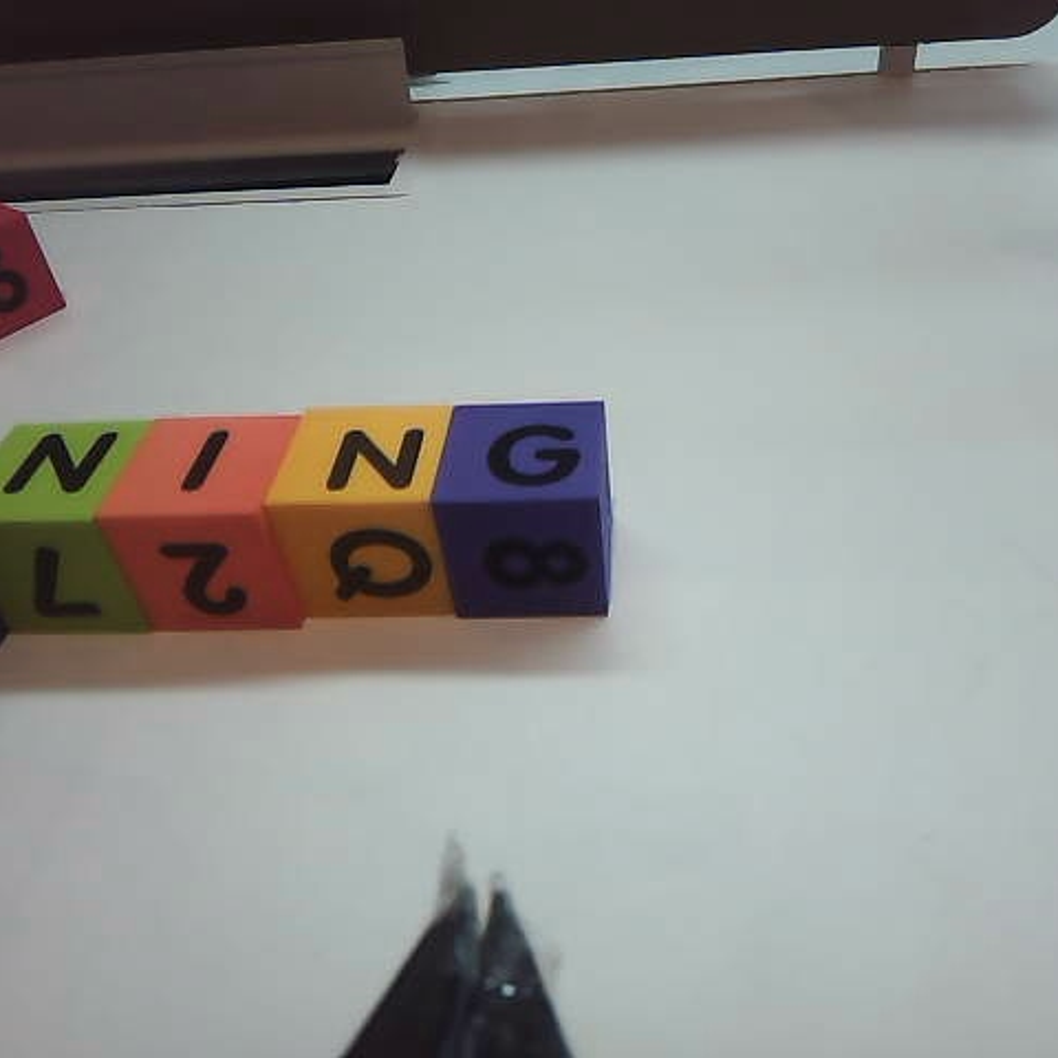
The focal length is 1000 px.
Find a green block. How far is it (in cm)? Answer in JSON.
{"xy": [23, 530], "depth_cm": 31.6}
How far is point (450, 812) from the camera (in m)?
0.285
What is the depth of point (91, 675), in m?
0.334
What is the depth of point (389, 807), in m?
0.288
